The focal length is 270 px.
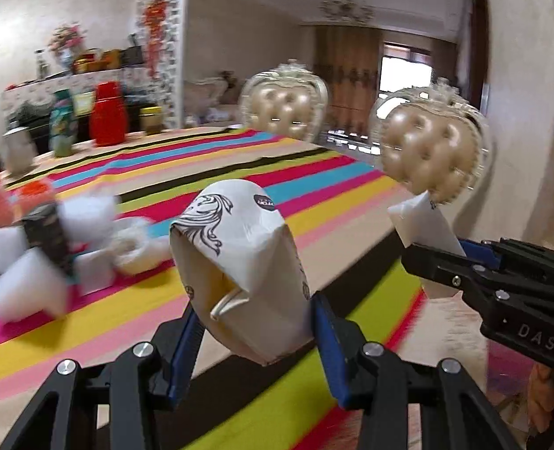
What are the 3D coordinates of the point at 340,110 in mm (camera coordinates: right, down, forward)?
(1340, -2388, 5209)

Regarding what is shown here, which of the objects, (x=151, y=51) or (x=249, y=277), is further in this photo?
(x=151, y=51)

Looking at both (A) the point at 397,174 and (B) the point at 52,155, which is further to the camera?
(A) the point at 397,174

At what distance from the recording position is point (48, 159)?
660 mm

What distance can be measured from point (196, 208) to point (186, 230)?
0.013m

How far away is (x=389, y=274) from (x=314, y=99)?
1.218 m

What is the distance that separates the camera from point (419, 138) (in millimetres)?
949

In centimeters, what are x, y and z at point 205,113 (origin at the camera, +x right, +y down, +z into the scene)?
(-86.8, -138.3, 307.9)

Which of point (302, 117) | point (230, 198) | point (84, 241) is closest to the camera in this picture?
point (230, 198)

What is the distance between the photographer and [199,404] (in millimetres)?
150

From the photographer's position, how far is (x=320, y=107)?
1274mm

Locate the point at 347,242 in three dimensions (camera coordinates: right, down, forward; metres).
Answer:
(0.095, 0.023, 0.358)

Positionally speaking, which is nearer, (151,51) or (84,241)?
(84,241)

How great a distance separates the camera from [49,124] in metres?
1.596

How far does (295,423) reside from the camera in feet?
0.473

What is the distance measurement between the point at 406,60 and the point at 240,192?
18.685ft

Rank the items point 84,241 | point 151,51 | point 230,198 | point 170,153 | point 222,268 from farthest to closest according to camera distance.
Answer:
point 151,51
point 170,153
point 84,241
point 230,198
point 222,268

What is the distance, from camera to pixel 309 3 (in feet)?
10.840

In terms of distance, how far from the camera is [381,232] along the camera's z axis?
0.389 m

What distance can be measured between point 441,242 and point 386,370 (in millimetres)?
104

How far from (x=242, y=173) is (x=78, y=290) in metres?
0.413

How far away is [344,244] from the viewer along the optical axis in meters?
0.353

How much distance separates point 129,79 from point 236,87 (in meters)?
1.956
